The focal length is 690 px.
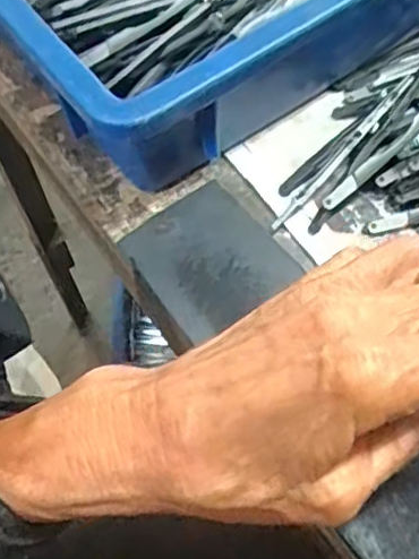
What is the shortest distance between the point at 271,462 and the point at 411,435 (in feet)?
0.152

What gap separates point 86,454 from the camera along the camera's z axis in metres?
0.210

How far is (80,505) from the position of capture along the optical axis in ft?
0.685

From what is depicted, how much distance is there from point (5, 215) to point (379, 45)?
0.901 meters

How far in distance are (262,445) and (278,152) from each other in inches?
7.85

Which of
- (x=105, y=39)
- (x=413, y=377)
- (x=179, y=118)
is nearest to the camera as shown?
(x=413, y=377)

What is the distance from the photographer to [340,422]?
7.40 inches

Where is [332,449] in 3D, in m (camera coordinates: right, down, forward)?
(0.032, 0.045, 0.191)

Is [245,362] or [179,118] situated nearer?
[245,362]

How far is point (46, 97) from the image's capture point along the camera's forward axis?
1.283 feet

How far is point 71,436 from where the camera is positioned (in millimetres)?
216

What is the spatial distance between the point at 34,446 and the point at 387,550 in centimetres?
13.0

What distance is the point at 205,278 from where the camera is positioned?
0.319m

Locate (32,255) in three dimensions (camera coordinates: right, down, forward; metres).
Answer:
(-0.279, -0.038, 1.076)

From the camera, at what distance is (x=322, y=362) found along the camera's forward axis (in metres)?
0.191

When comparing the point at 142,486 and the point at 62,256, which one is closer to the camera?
the point at 142,486

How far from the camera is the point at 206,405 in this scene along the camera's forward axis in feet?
0.664

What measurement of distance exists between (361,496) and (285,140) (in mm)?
207

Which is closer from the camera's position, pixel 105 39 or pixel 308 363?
pixel 308 363

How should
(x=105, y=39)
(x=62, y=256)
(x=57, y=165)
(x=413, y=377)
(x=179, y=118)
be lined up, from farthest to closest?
1. (x=62, y=256)
2. (x=57, y=165)
3. (x=105, y=39)
4. (x=179, y=118)
5. (x=413, y=377)

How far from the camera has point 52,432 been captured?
22.1 cm

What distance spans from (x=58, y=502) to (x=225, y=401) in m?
0.060

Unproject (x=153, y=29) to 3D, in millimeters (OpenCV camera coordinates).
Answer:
(-27, -119, 322)
